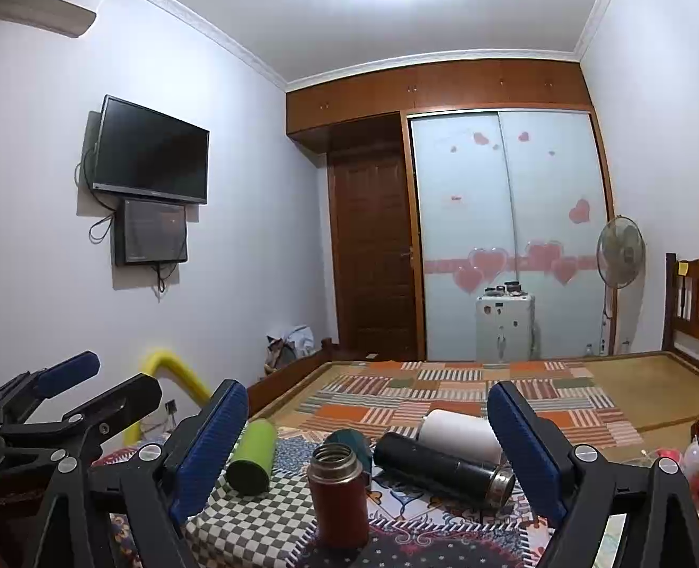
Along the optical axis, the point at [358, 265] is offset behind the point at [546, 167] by 117 centimeters.
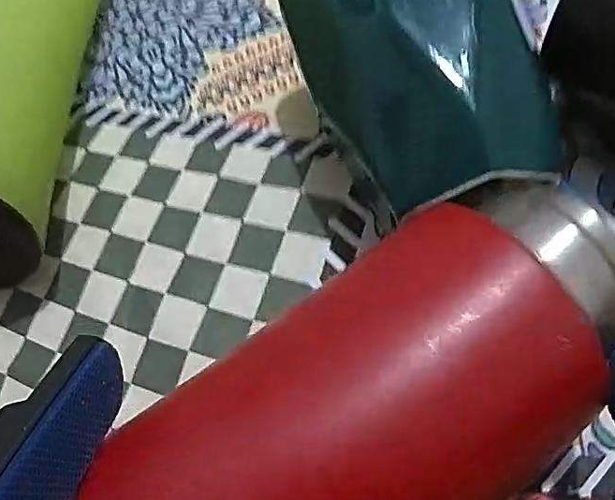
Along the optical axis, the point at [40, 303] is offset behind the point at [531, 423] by 8 centimeters.
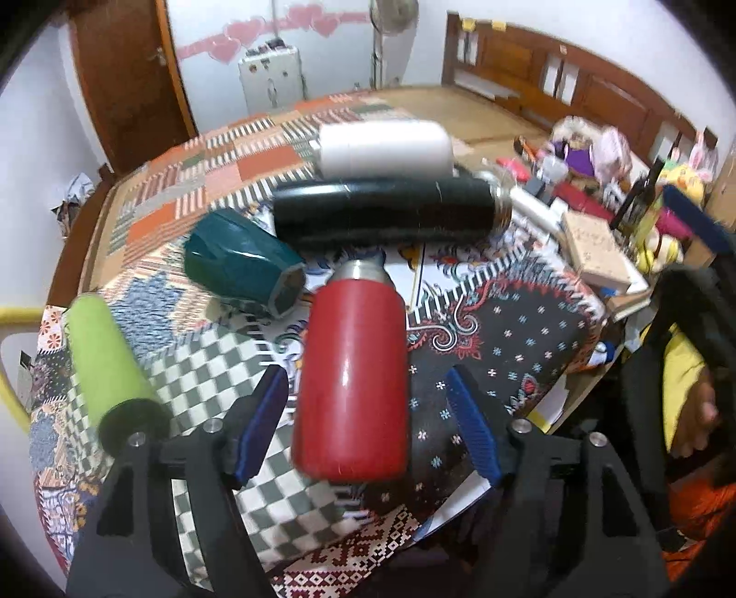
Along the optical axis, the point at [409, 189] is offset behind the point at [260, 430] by 13 centimeters.
